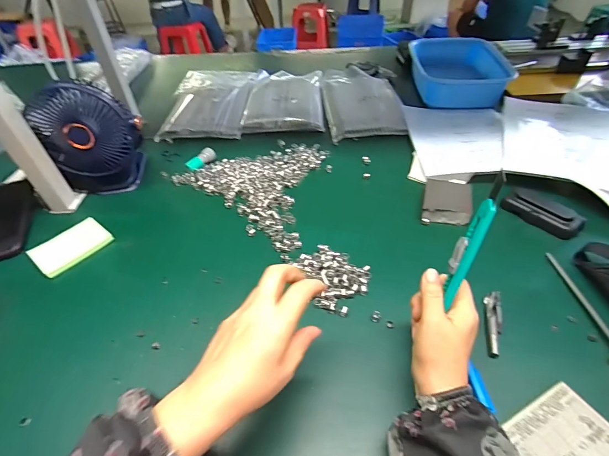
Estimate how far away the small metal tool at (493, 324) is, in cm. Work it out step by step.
Opposite edges: (491, 292), (497, 357)
Real size across the view ≈ 7.5 cm
Size in the image = sqrt((497 - 491)^2 + (357 - 292)^2) = 65 px
Focal length ≈ 340 px
Depth = focal length * real size / size in the image = 340 * 7.5 / 65 = 39.2 cm
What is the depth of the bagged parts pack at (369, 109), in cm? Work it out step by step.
Opposite edges: (324, 112), (401, 101)
Real size across the view ≈ 18.7 cm
Size in the image = sqrt((401 - 324)^2 + (112 - 101)^2) = 78 px
Depth = focal length * real size / size in the image = 340 * 18.7 / 78 = 81.5 cm
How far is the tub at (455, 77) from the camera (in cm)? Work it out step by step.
Opposite edges: (411, 72), (516, 72)
Real size across the view ≈ 26.6 cm
Size in the image = 516 - 411 = 105 px
Depth = focal length * real size / size in the image = 340 * 26.6 / 105 = 86.1 cm
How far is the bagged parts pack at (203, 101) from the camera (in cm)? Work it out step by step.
Opposite edges: (154, 139), (267, 74)
Real size across the view ≈ 32.3 cm
Size in the image = sqrt((267 - 154)^2 + (139 - 74)^2) = 130 px
Depth = focal length * real size / size in the image = 340 * 32.3 / 130 = 84.5 cm
